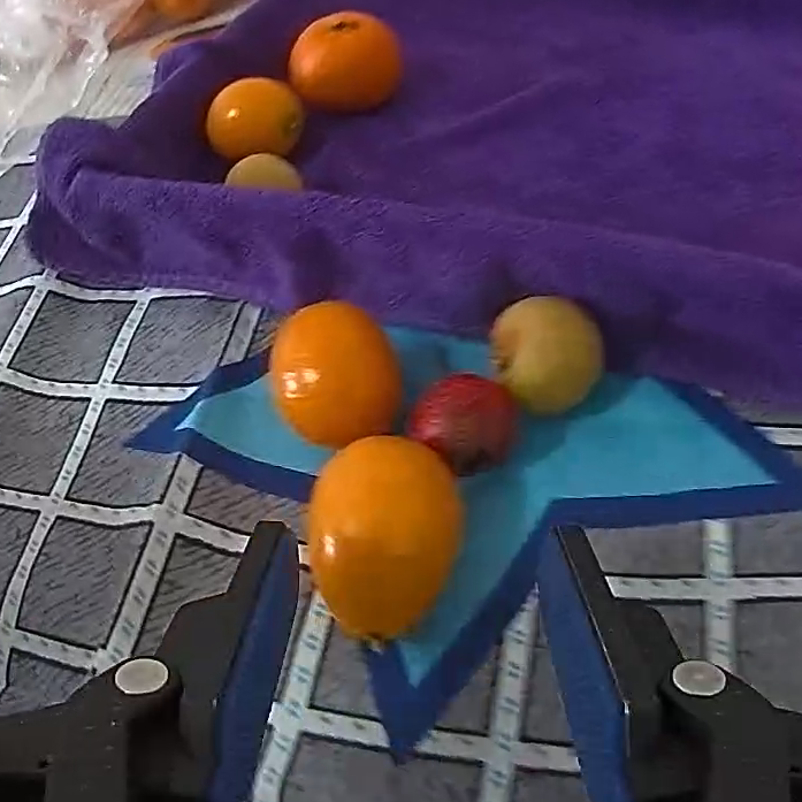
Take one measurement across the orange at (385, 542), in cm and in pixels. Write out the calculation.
Real size ≈ 4.1 cm
Endpoints: (385, 436), (385, 640)
Size in pixels = 640 − 436 = 204 px
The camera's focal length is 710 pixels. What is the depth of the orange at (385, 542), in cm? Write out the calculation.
Distance from the camera = focal length × real size / size in pixels = 710 × 4.1 / 204 = 14.3 cm
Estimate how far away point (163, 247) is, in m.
0.21
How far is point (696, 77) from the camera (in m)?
0.25
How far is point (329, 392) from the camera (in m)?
0.16
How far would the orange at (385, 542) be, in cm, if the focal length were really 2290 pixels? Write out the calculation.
Distance from the camera = focal length × real size / size in pixels = 2290 × 4.1 / 204 = 46.0 cm
